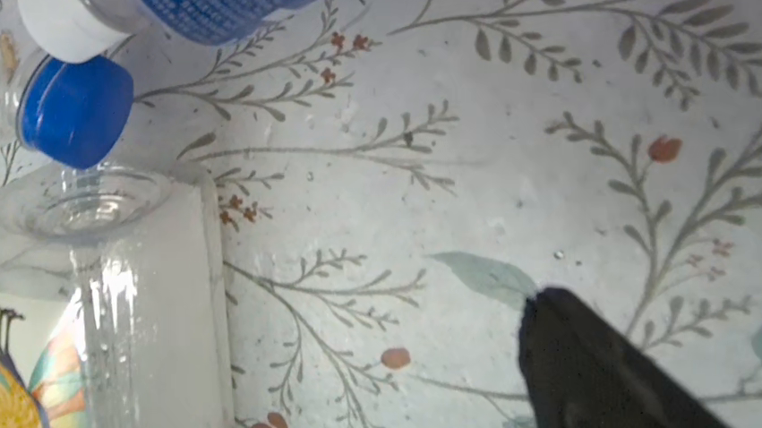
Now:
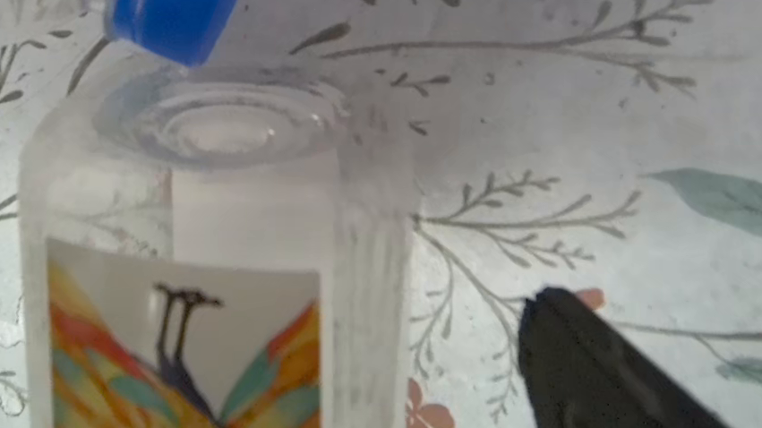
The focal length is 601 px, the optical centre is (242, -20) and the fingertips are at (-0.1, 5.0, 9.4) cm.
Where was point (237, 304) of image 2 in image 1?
[31, 318]
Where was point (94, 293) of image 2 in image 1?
out of view
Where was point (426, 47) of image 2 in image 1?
[266, 151]
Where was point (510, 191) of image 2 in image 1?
[333, 264]
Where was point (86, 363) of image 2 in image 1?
out of view
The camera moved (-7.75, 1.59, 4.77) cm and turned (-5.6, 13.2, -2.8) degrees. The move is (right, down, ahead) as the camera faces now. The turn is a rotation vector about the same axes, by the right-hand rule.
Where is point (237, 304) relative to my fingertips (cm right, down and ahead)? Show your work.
Same point in image 1: (31, 318)
Lens distortion: small
Corrected for the turn = (31, 318) rotated by (5.6, -13.2, 2.8) degrees = (-142, 264)
Disparity in x = -142 - 237 = -379 px
Pixels from centre = -142 - 242 = -384 px
Depth = (focal length · move right - pixels from centre · move ahead) / disparity = (601 · (-7.75) - (-384) · 4.77) / (-379) = (-4657.75 - (-1831.68)) / (-379) = -2826.07 / (-379) = 7.5 cm
Right of the camera ≈ -0.1 cm
Down from the camera ≈ 3.8 cm
From the fingertips = (right, down, depth) - fingertips = (-0.1, 3.8, 7.5) - (-0.1, 5.0, 9.4) = (0.0, -1.2, -1.9) cm
If I closed now, would that point be between the fingertips? no
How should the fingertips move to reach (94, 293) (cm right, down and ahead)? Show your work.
Same point in image 1: out of view, so can't triangulate
Depth by eye ≈ 7.8 cm
Right of the camera ≈ -1.9 cm
Down from the camera ≈ 3.8 cm
From the fingertips = (right, down, depth) - fingertips = (-1.9, 3.8, 7.8) - (-0.1, 5.0, 9.4) = (-1.8, -1.2, -1.6) cm
If I closed now, would that point be between the fingertips? no
